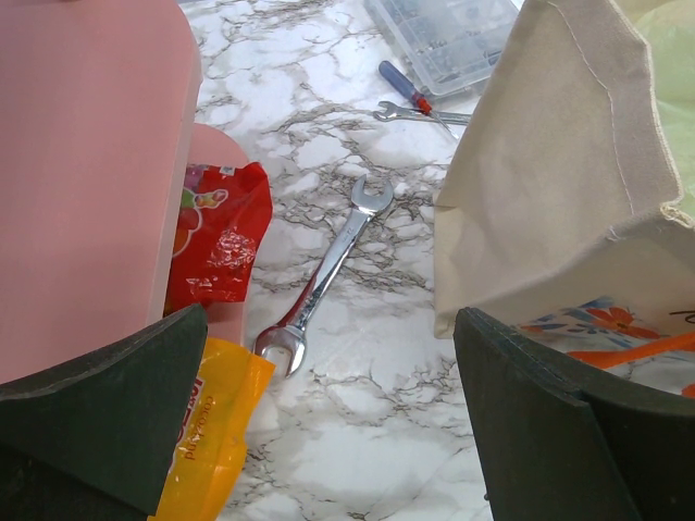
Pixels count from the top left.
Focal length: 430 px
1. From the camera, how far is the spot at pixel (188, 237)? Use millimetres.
About 329 mm.
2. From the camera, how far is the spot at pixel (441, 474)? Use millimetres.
About 348 mm.
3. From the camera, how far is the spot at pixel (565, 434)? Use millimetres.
About 78 mm.
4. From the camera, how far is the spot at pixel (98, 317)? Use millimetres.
About 208 mm.
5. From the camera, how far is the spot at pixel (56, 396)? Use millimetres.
About 76 mm.
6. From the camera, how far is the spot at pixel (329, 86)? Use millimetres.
About 500 mm.
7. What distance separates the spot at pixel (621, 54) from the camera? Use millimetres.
About 173 mm.
